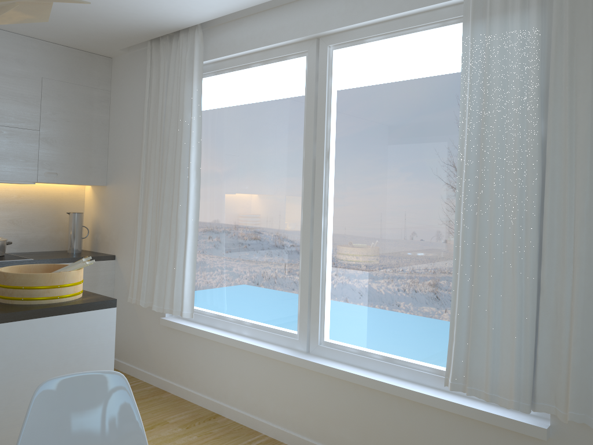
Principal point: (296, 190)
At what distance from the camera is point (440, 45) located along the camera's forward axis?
265 cm

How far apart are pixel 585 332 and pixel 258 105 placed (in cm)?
234

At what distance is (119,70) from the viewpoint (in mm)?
4525

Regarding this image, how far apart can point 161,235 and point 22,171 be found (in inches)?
50.6

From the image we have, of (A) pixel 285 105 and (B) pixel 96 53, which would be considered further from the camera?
(B) pixel 96 53

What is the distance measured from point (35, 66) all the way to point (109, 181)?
3.62 feet

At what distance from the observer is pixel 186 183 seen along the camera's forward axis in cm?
375

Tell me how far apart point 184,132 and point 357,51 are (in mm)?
1453

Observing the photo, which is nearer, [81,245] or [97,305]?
[97,305]

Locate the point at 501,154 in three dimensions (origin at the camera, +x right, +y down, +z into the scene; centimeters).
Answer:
(90, -16, 225)

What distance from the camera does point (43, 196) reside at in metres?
4.55

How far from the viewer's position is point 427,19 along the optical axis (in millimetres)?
2668

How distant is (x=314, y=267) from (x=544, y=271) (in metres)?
1.34

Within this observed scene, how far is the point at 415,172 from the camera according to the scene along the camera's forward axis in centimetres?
271

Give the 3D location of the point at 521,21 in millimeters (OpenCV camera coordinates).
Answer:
(975, -732, 2222)

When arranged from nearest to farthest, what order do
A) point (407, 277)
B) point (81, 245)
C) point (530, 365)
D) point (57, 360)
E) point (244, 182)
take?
point (530, 365) → point (57, 360) → point (407, 277) → point (244, 182) → point (81, 245)

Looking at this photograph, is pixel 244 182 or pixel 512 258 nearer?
pixel 512 258

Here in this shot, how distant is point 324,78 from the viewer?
3097mm

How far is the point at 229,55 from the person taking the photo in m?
3.59

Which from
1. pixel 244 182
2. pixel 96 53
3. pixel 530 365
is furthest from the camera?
pixel 96 53

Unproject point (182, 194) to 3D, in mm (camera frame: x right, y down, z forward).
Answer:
(-830, 31, 3720)

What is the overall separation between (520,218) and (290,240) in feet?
4.86

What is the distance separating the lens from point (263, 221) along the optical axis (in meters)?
3.42
